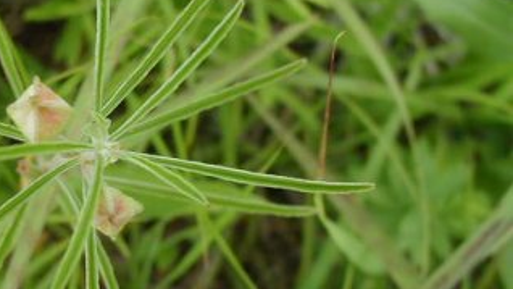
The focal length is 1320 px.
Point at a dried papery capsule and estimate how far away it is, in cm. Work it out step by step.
Pixel: (39, 112)
Edges: (13, 102), (65, 123)
Size in the image = √((65 - 13)² + (123 - 102)²) = 56 px
Real size ≈ 1.0 cm
Depth = focal length × real size / size in the image = 1320 × 1.0 / 56 = 23.6 cm
